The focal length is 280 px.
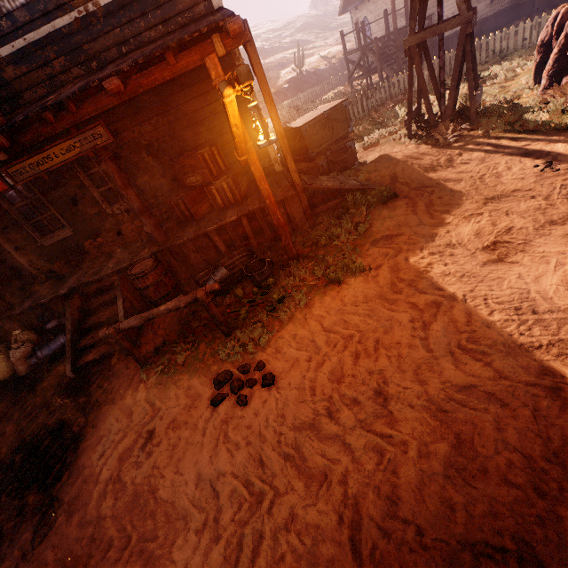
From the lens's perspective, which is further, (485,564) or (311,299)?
(311,299)

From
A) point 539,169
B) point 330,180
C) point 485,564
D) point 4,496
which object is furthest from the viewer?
point 330,180

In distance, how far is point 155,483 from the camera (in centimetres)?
312

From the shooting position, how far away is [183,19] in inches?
218

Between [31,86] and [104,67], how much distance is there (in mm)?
1997

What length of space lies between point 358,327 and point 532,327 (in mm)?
1793

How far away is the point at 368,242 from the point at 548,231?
2452 mm

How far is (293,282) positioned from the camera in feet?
16.3

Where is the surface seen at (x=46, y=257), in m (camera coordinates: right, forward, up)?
(-6.39, 7.64, 0.70)

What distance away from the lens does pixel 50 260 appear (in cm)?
769

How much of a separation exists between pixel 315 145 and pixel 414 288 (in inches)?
211

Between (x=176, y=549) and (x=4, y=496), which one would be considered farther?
(x=4, y=496)

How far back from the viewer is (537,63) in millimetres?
7879

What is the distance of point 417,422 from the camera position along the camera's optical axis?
8.68 feet

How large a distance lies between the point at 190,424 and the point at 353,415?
79.9 inches

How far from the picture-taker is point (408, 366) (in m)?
3.11

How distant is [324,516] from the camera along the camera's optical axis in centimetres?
236

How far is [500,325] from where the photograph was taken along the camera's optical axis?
121 inches

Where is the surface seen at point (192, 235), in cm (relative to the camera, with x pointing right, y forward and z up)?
(-191, 590, 101)

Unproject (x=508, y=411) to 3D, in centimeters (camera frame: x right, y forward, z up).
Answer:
(195, 248, -111)

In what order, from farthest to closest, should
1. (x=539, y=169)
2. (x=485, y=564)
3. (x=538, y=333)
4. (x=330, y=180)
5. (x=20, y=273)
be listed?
(x=20, y=273) > (x=330, y=180) > (x=539, y=169) > (x=538, y=333) > (x=485, y=564)

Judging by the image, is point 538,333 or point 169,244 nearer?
point 538,333

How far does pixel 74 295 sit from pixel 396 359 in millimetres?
6254
